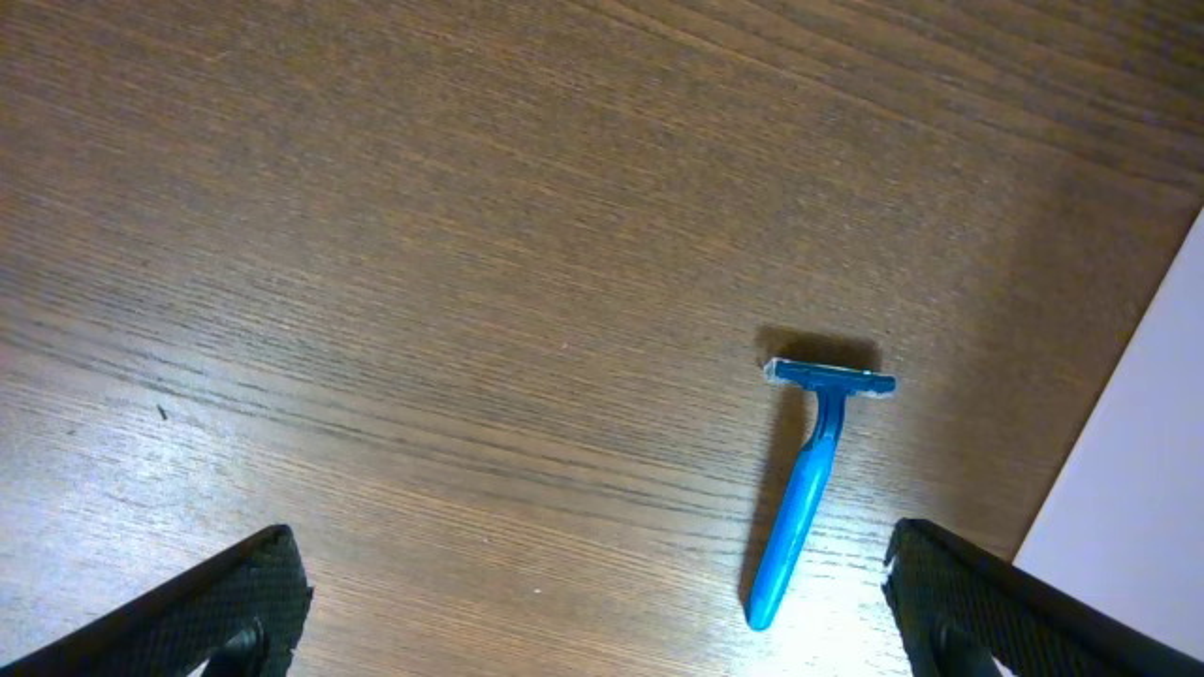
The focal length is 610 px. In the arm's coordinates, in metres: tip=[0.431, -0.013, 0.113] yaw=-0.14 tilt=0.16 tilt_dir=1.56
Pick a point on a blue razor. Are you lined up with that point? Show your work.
Blue razor: at (834, 382)
Where the gripper would land: (609, 333)
Gap right in the image ≈ 0.075 m
Gap up in the image ≈ -0.013 m
Image right, in the arm's axes = (cos(yaw), sin(yaw)) = (cos(-0.14), sin(-0.14)) = (0.990, -0.140)
Image up, in the arm's axes = (-sin(yaw), cos(yaw)) = (0.140, 0.990)
Move = gap right · image right + gap up · image up = 0.075 · (0.990, -0.140) + (-0.013) · (0.140, 0.990) = (0.072, -0.023) m
Target = tip + move = (0.431, -0.013) + (0.072, -0.023) = (0.503, -0.036) m
Length of the move = √(0.072² + (-0.023)²) = 0.076 m
Lined up (within 0.02 m)? 0.076 ≥ 0.02, so no
